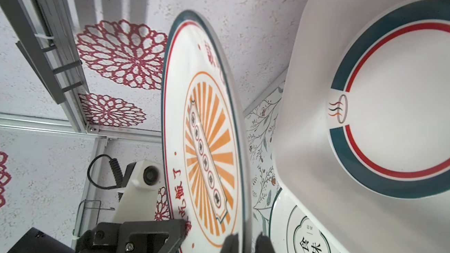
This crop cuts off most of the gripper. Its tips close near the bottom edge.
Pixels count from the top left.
[INFO] the plate located at <426, 92> distance along gripper axis: 0.143 meters
[INFO] end effector line-up move for the plate located at <426, 92>: Right: 0.165 meters, up: 0.012 meters
